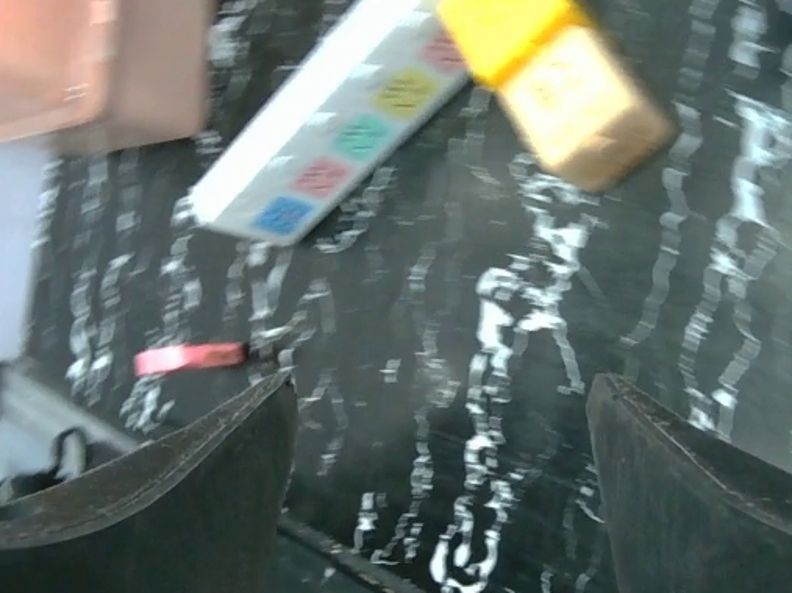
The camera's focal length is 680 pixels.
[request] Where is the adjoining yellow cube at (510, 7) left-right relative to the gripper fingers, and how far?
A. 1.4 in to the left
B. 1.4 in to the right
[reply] B
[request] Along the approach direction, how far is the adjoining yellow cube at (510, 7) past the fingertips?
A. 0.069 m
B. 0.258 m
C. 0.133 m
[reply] B
